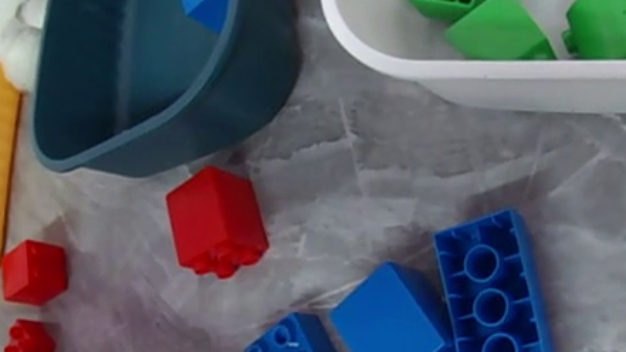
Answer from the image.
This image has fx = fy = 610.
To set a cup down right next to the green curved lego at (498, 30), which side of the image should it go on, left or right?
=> Right.
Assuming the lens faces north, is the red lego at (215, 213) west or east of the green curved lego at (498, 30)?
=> West.
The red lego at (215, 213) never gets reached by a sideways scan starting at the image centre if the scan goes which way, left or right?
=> Right.
